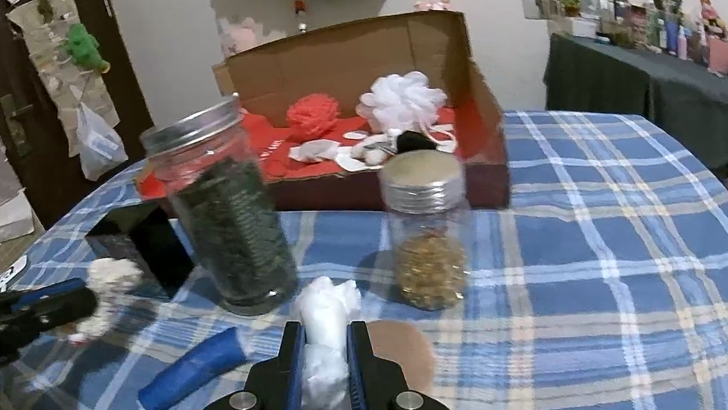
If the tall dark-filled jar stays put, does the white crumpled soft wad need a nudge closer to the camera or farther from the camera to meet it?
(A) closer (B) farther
B
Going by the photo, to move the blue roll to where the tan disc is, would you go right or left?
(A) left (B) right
B
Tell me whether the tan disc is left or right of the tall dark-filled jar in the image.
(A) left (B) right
B
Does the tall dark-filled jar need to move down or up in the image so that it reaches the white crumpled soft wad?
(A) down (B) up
A
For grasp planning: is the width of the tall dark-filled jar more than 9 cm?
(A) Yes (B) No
B
